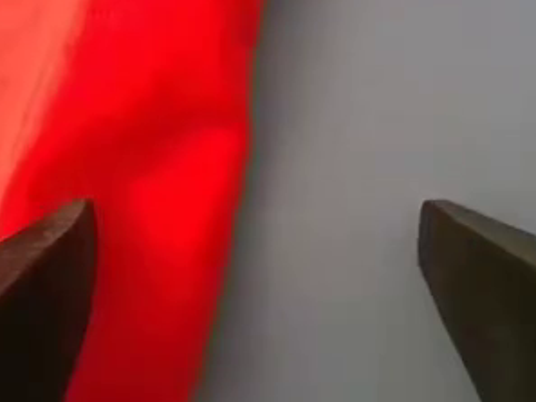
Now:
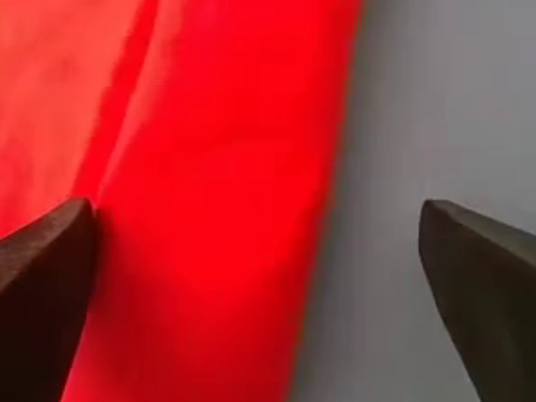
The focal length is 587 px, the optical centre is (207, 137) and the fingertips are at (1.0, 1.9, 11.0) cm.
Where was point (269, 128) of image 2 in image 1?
[166, 135]
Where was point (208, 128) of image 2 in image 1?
[107, 134]
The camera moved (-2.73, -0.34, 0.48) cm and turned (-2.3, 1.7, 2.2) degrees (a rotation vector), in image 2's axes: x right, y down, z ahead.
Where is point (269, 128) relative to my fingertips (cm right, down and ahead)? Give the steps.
Same point in image 1: (166, 135)
Lens distortion: small
With the camera's turn undone = (166, 135) rotated by (2.3, -1.7, -2.2) degrees = (148, 113)
Shift in x = 148 - 269 = -121 px
Pixels from centre = 148 - 207 = -59 px
Depth = (focal length * move right - pixels from centre * move ahead) / shift = (587 * (-2.73) - (-59) * 0.48) / (-121) = (-1602.51 - (-28.32)) / (-121) = -1574.19 / (-121) = 13.0 cm
Right of the camera = (x - centre x) * depth / focal length = (269 - 207) * 13.0 / 587 = 1.4 cm
Down from the camera = (y - centre y) * depth / focal length = (128 - 137) * 13.0 / 587 = -0.2 cm
Offset = (right, down, depth) - fingertips = (1.4, -0.2, 13.0) - (1.0, 1.9, 11.0) = (0.4, -2.1, 2.0) cm
Is that point where the fingertips would close? no
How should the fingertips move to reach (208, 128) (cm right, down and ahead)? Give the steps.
Same point in image 1: (107, 134)
Lens distortion: small
With the camera's turn undone = (107, 134) rotated by (2.3, -1.7, -2.2) degrees = (88, 115)
Shift in x = 88 - 208 = -120 px
Pixels from centre = 88 - 207 = -119 px
Depth = (focal length * move right - pixels from centre * move ahead) / shift = (587 * (-2.73) - (-119) * 0.48) / (-120) = (-1602.51 - (-57.12)) / (-120) = -1545.39 / (-120) = 12.9 cm
Right of the camera = (x - centre x) * depth / focal length = (208 - 207) * 12.9 / 587 = 0.0 cm
Down from the camera = (y - centre y) * depth / focal length = (128 - 137) * 12.9 / 587 = -0.2 cm
Offset = (right, down, depth) - fingertips = (0.0, -0.2, 12.9) - (1.0, 1.9, 11.0) = (-1.0, -2.1, 1.9) cm
Is that point where the fingertips would close? no
